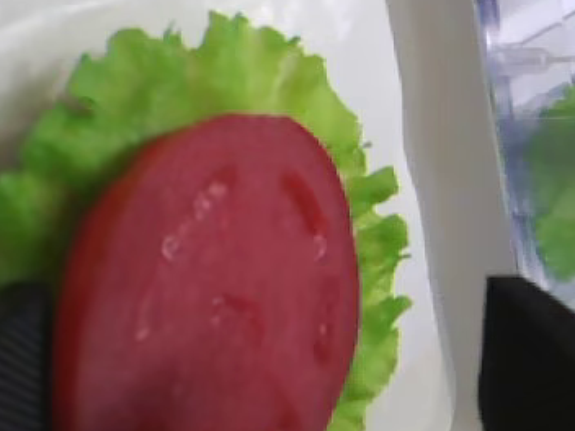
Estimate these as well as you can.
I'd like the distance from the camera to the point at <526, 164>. Depth: 0.299 m.
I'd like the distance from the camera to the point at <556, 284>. Depth: 0.325 m.
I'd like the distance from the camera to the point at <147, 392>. Depth: 0.137 m.
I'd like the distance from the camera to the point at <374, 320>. Depth: 0.201 m.
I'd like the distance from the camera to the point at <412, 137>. Depth: 0.245 m.
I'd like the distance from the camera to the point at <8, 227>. Depth: 0.124 m.
